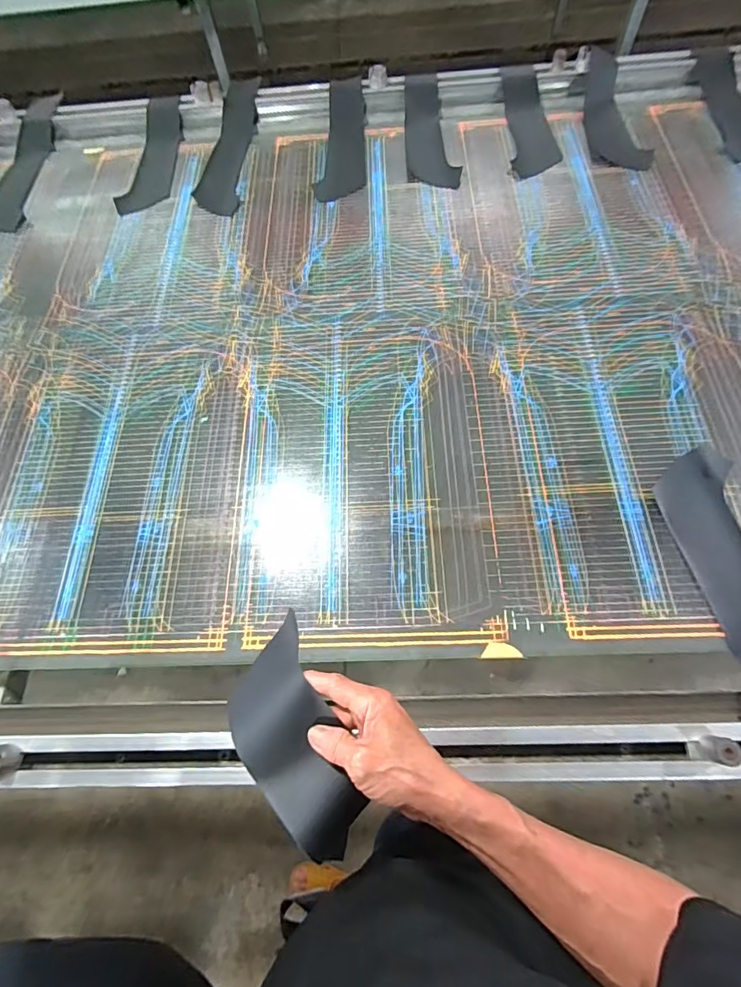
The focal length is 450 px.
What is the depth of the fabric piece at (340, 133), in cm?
92.5
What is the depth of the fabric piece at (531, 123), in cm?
91.1
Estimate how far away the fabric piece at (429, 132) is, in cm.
91.7
